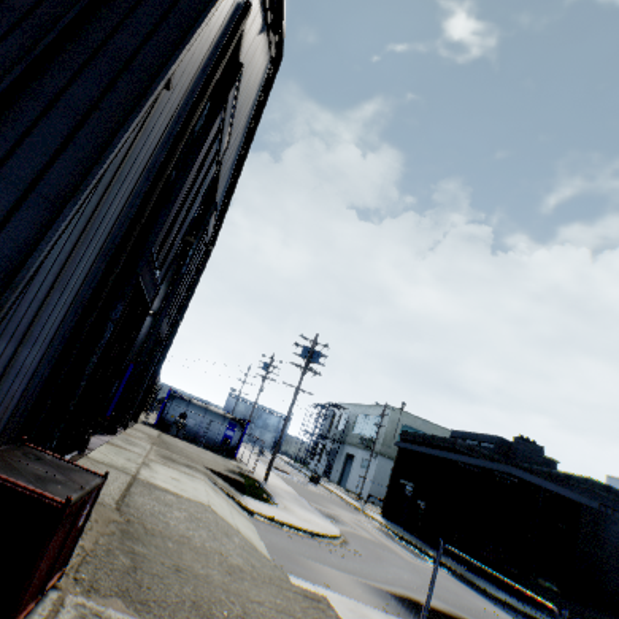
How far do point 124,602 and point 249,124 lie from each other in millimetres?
20519

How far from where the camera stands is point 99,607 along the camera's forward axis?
6153mm

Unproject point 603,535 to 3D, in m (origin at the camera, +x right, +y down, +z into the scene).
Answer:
(16.21, 12.17, 31.76)

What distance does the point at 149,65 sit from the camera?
610cm

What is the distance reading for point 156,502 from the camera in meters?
12.5

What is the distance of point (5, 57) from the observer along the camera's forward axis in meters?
5.49

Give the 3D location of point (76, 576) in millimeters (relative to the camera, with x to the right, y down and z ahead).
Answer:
(-2911, 3229, 6648)

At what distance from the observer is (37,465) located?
5.75 metres

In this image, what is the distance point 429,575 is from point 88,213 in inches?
952

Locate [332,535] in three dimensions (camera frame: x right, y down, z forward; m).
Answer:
(0.83, 9.35, 23.44)

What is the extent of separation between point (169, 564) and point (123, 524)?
59.7 inches

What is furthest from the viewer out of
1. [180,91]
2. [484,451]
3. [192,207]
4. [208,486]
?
[484,451]

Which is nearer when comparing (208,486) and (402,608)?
(402,608)

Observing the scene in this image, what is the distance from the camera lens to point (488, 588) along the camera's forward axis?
2794 centimetres

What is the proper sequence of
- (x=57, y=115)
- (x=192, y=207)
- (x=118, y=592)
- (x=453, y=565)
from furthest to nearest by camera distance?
(x=453, y=565) > (x=192, y=207) > (x=118, y=592) > (x=57, y=115)

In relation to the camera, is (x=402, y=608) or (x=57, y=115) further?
(x=402, y=608)

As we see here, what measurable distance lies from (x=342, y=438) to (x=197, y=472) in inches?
2033

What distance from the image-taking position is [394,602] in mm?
16744

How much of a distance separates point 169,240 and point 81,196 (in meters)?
8.57

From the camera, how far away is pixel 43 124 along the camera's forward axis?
5.35m

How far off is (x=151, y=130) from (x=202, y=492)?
39.8 ft

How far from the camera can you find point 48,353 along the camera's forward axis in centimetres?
781

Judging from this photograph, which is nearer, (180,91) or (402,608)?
(180,91)
